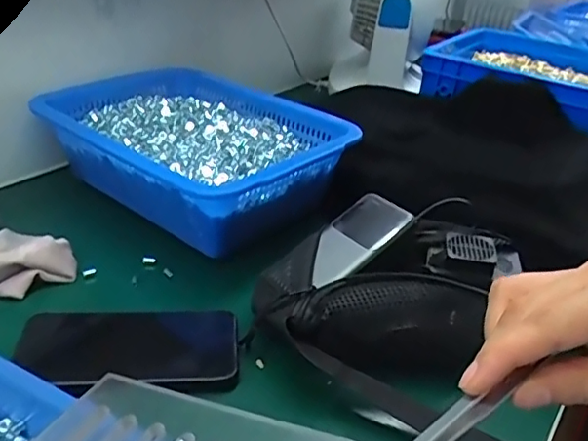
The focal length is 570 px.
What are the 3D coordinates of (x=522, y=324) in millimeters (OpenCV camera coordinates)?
(94, 43, 233)

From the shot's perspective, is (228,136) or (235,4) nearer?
(228,136)

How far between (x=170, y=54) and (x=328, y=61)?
0.41 metres

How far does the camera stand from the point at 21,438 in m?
0.34

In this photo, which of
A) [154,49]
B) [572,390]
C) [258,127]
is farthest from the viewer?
[154,49]

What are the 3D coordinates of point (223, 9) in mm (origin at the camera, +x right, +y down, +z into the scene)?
(-100, -302, 809)

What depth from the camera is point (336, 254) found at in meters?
0.45

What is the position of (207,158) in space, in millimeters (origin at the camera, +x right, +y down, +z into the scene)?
(-87, -62, 567)

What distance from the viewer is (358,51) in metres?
1.01

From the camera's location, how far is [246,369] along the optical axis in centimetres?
42.0

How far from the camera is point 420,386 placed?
0.40 m

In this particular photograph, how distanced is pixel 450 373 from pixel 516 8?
4.389 ft

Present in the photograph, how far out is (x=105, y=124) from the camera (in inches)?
24.61

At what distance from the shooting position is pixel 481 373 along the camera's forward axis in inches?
9.04

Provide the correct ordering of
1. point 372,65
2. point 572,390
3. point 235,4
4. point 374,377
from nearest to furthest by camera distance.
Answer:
point 572,390 → point 374,377 → point 235,4 → point 372,65

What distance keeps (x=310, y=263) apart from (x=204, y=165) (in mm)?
174

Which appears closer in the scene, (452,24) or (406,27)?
(406,27)

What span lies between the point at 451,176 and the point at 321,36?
568 millimetres

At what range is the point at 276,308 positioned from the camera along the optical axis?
41.2 centimetres

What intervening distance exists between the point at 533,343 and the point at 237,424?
154mm

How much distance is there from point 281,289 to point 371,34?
0.64 meters

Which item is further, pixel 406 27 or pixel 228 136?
pixel 406 27

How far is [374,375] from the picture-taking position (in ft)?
1.31
